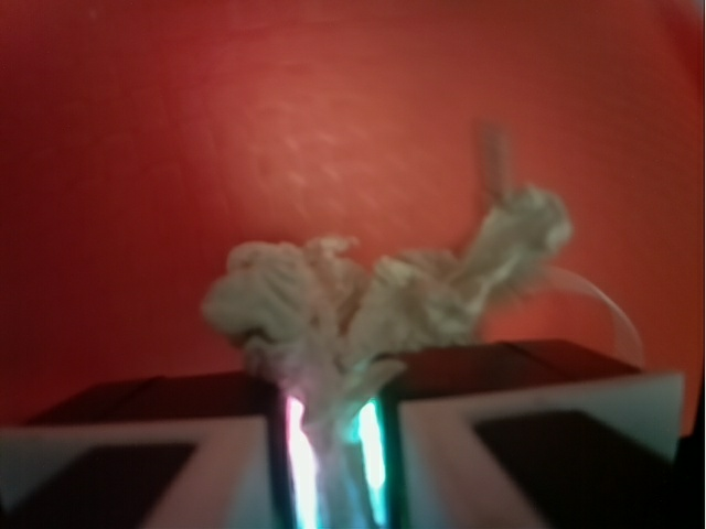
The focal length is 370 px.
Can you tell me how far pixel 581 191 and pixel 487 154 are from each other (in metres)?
0.034

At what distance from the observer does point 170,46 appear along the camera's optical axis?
76 mm

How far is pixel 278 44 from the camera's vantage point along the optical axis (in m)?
0.080

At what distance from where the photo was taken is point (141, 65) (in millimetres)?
76

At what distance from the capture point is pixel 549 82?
92 mm

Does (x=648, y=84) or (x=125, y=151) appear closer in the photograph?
(x=125, y=151)

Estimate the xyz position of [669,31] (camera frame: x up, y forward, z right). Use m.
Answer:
(0.075, 0.097, 0.105)

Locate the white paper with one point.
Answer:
(376, 297)

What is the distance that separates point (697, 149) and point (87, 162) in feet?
0.603

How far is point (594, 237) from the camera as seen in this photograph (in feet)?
0.348

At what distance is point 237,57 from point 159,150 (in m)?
0.027

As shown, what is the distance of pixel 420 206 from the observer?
0.093 meters

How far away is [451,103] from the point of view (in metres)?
0.088

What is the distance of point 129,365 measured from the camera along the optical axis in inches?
3.45

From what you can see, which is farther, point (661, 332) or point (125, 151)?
point (661, 332)

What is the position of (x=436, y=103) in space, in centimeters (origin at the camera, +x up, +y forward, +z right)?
(4.1, 8.7, 2.5)

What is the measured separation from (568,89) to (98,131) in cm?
11.8
